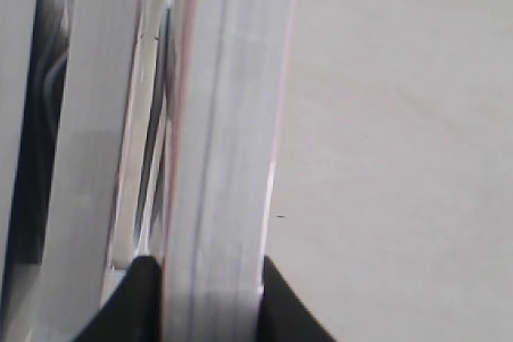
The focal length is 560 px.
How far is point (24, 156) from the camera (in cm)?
16.4
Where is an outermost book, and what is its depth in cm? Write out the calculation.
Position in the image: (234, 103)
Opposite edges: (177, 165), (272, 175)
Span in pixels = sqrt((272 - 177)^2 + (175 - 165)^2) = 96 px
Actual span: about 1.5 cm
Distance from the camera = focal length * actual span / span in pixels = 560 * 1.5 / 96 = 8.8 cm
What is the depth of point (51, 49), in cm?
18.1
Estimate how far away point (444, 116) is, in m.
0.383
